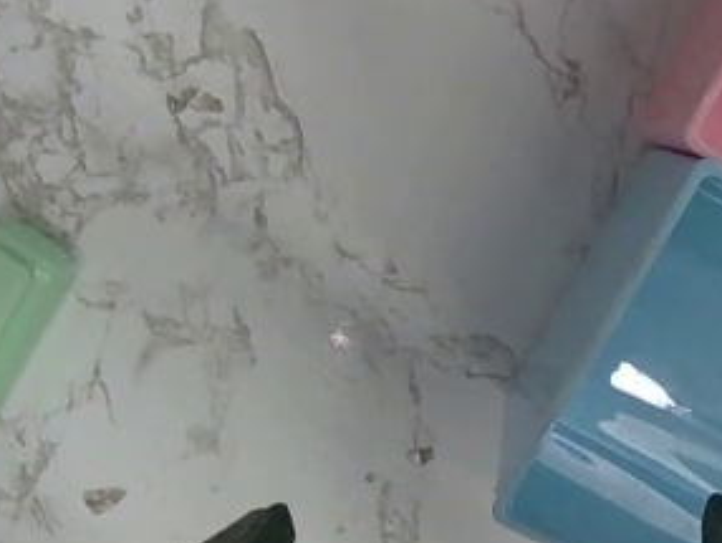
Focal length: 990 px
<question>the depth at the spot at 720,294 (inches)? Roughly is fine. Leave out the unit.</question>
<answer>9</answer>
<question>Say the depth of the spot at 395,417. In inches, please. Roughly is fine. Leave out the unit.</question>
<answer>10</answer>
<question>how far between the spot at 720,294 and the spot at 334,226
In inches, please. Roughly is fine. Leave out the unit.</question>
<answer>4</answer>
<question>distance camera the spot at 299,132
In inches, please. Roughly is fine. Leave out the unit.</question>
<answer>10</answer>
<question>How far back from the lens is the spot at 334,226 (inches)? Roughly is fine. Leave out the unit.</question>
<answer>10</answer>
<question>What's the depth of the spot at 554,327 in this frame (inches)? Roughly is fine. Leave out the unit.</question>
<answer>9</answer>
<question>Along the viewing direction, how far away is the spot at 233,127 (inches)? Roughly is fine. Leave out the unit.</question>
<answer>10</answer>
